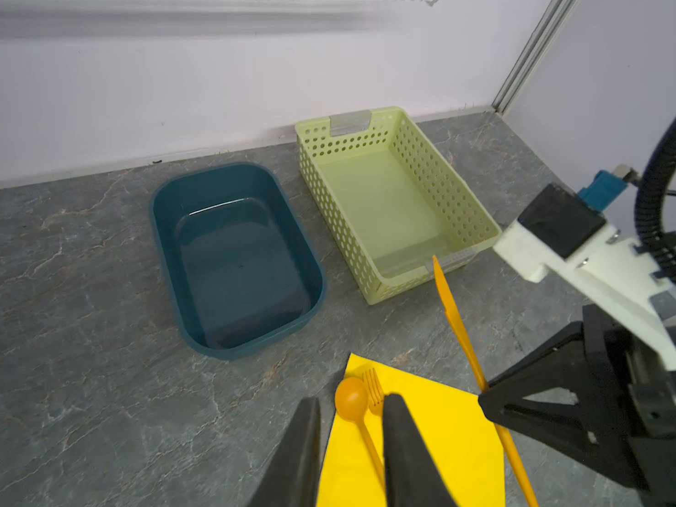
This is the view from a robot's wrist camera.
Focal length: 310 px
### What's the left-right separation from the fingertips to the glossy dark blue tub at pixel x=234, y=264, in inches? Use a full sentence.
The left/right gap between the gripper fingers and the glossy dark blue tub at pixel x=234, y=264 measures 5.9 inches to the left.

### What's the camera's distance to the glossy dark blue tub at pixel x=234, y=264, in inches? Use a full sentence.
The camera sees the glossy dark blue tub at pixel x=234, y=264 at a depth of 16.8 inches.

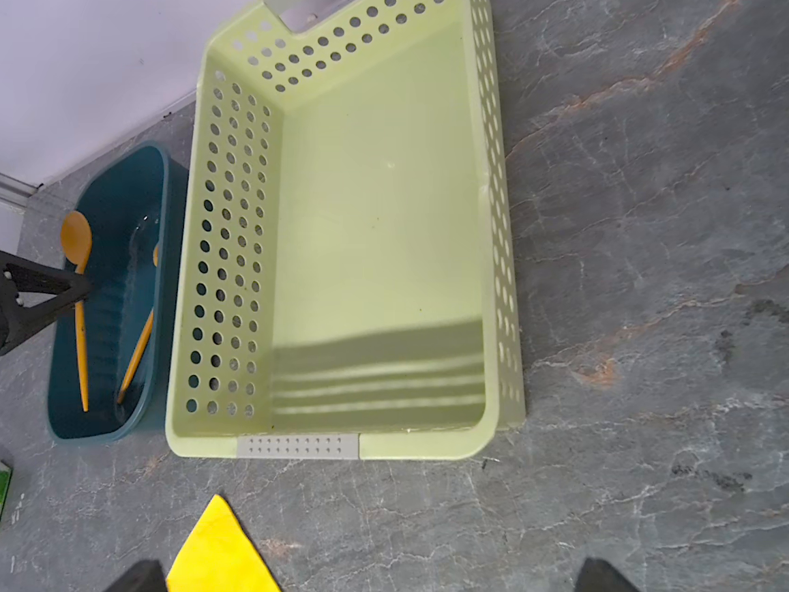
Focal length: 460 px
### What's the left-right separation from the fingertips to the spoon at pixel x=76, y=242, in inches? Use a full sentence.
The left/right gap between the gripper fingers and the spoon at pixel x=76, y=242 measures 10.3 inches to the left.

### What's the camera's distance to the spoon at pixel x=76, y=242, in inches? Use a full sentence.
The camera sees the spoon at pixel x=76, y=242 at a depth of 16.4 inches.

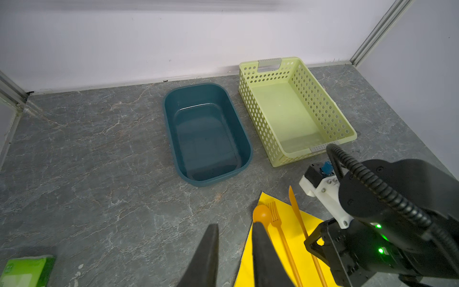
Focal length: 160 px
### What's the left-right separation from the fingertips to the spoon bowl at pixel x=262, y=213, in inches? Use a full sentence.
The left/right gap between the gripper fingers and the spoon bowl at pixel x=262, y=213 measures 2.5 inches to the right.

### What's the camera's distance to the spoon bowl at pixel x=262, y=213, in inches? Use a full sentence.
The camera sees the spoon bowl at pixel x=262, y=213 at a depth of 13.2 inches.

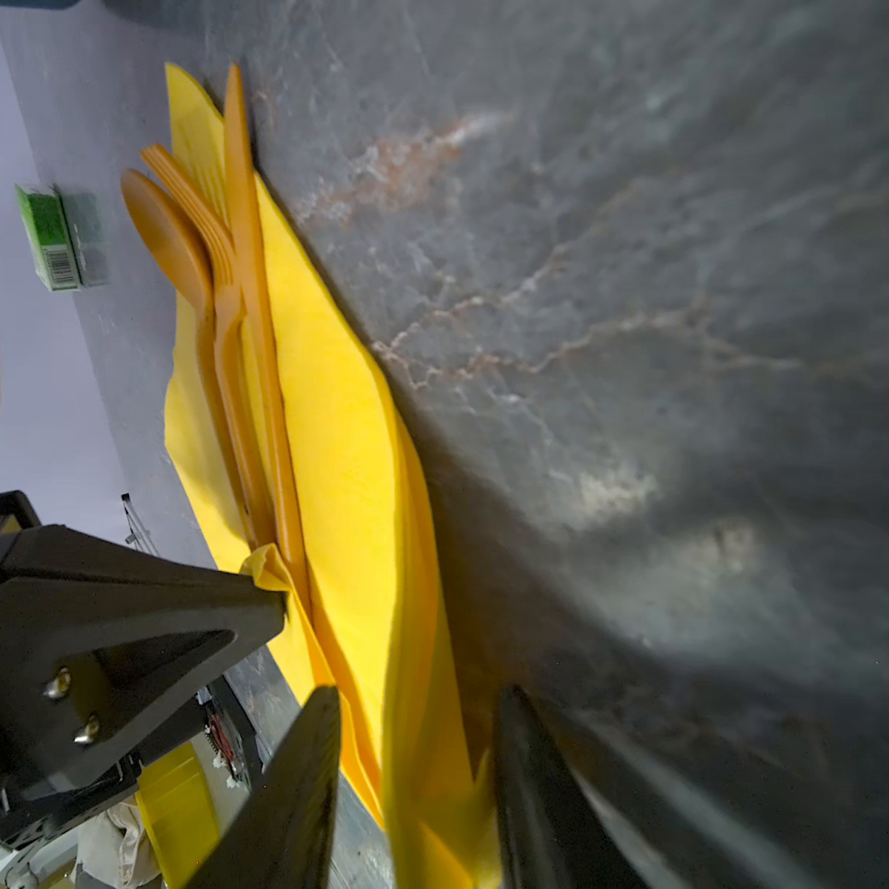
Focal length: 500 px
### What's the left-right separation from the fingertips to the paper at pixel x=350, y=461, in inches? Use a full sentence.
The left/right gap between the gripper fingers and the paper at pixel x=350, y=461 measures 0.6 inches to the left.

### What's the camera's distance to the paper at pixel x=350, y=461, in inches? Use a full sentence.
The camera sees the paper at pixel x=350, y=461 at a depth of 4.8 inches.

